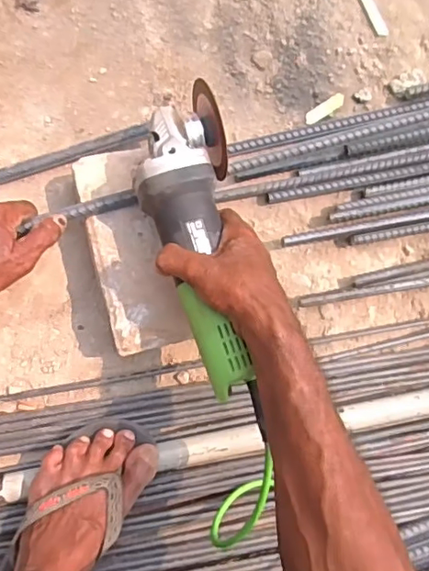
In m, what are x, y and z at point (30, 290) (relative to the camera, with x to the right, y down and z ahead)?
(-0.207, 0.006, 0.609)

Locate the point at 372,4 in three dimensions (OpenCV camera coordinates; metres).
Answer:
(0.197, -0.351, 0.665)

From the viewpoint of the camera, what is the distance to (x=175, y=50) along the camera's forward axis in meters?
0.652

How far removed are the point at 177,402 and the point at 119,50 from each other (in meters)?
0.423

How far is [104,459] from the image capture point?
0.552 m

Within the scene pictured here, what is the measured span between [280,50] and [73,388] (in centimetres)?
47.9

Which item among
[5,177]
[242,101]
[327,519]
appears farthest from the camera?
[242,101]

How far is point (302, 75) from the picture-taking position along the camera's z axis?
2.195 ft

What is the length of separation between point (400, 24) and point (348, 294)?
34.7 cm

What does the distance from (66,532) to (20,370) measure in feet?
0.608

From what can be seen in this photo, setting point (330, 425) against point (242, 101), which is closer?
point (330, 425)

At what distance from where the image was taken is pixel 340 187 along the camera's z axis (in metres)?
0.655

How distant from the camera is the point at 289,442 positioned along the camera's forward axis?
37.8 centimetres

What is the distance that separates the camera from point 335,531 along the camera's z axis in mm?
336

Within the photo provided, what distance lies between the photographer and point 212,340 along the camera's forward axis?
0.464 metres

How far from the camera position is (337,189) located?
2.146ft

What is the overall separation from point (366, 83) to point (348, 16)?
0.085 metres

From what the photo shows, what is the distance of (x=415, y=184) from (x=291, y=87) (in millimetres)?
197

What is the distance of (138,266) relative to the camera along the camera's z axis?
0.557 m

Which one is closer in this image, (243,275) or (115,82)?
(243,275)

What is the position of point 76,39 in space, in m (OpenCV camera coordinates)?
(-0.165, -0.295, 0.649)

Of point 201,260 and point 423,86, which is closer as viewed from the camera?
point 201,260

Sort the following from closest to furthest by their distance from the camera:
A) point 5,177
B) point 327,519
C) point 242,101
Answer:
1. point 327,519
2. point 5,177
3. point 242,101
